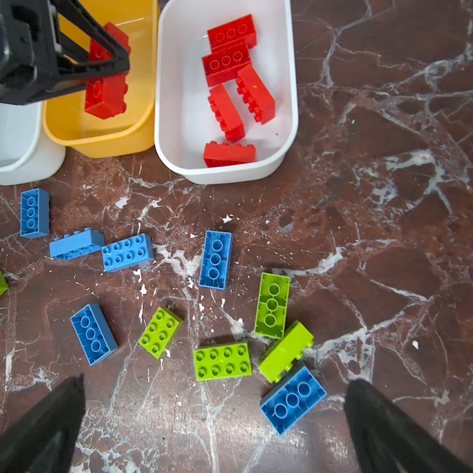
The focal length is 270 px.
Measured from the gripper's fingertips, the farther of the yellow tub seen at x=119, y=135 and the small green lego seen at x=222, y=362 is the yellow tub.
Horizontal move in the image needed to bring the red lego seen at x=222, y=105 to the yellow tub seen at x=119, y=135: left.
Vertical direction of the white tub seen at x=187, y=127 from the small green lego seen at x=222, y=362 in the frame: up
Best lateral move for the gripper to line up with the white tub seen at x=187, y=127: left.
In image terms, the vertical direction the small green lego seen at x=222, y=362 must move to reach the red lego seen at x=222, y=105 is up.
